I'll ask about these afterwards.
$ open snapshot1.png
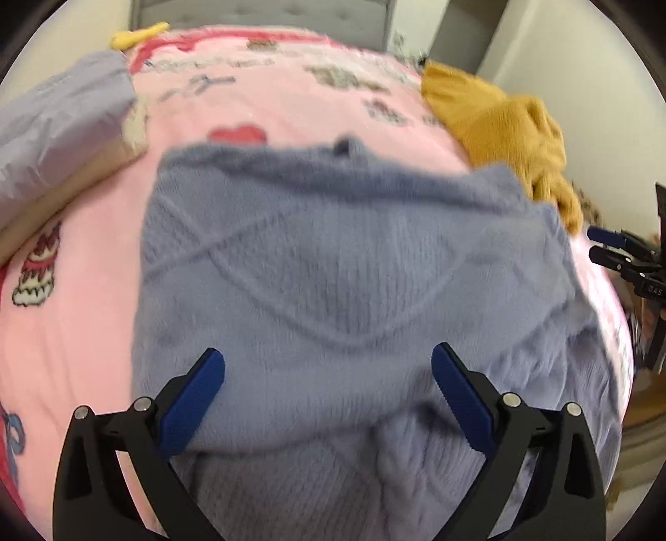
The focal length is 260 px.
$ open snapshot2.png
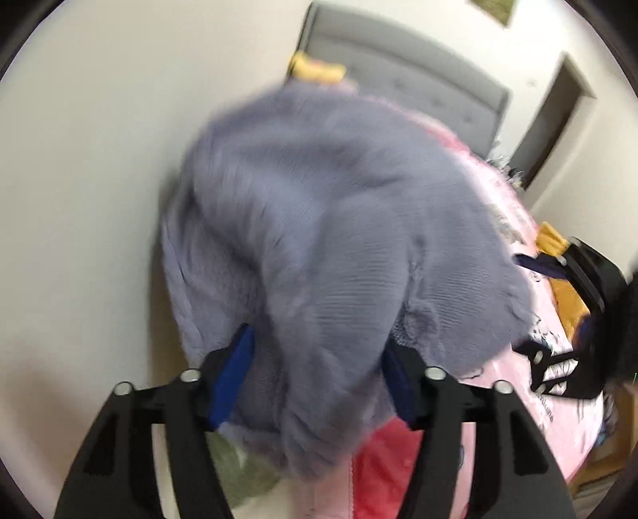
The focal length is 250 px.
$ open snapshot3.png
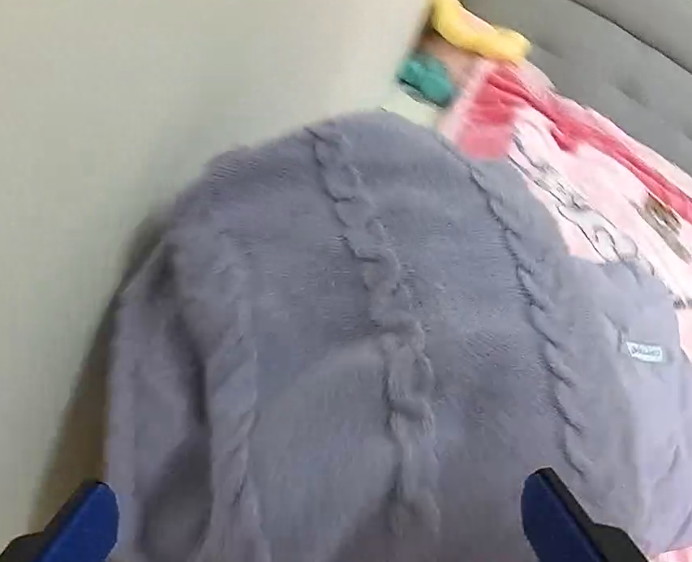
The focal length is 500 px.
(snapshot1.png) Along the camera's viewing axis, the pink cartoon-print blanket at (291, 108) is 34.7 centimeters out.
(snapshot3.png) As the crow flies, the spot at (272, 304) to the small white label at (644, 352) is 31.2 centimeters.
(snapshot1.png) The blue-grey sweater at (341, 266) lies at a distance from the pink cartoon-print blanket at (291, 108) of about 35.2 centimeters.
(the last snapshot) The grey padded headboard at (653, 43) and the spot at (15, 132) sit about 155.9 centimeters from each other.
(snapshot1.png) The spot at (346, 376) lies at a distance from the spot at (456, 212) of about 15.4 centimeters.
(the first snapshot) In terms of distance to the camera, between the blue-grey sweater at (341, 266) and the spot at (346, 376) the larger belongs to the blue-grey sweater at (341, 266).
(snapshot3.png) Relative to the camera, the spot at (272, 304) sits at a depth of 17.2 centimeters.
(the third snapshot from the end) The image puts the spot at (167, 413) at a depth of 6.1 centimeters.
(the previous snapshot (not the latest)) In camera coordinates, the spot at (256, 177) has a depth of 11.3 centimeters.
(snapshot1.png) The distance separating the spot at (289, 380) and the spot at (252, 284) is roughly 5.5 centimeters.
